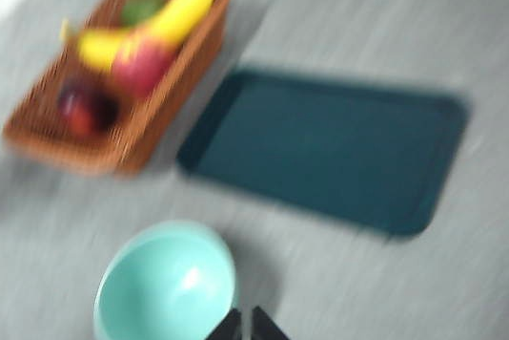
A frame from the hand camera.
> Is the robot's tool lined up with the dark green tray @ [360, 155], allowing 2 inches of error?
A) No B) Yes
A
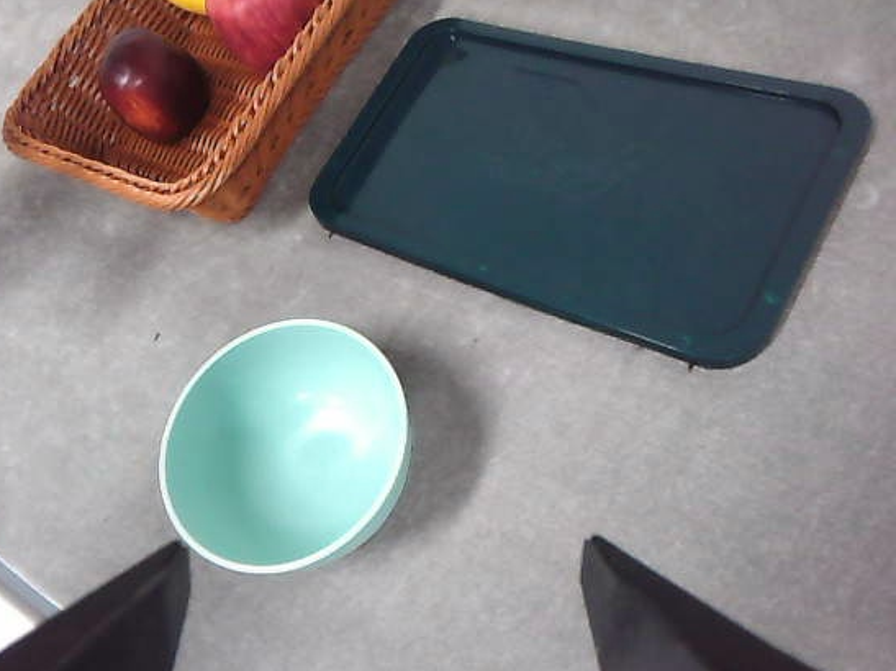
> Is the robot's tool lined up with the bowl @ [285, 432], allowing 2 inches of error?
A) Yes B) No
B
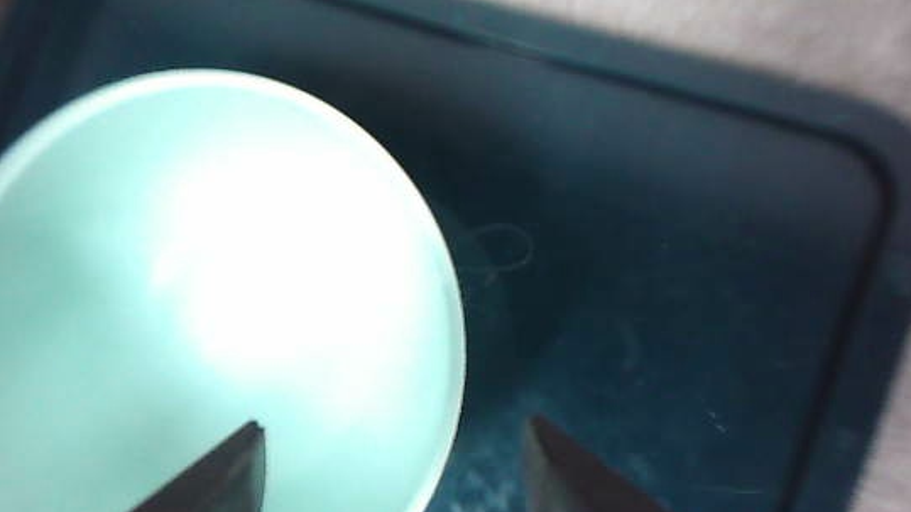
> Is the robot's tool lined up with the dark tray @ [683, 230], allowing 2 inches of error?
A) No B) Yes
A
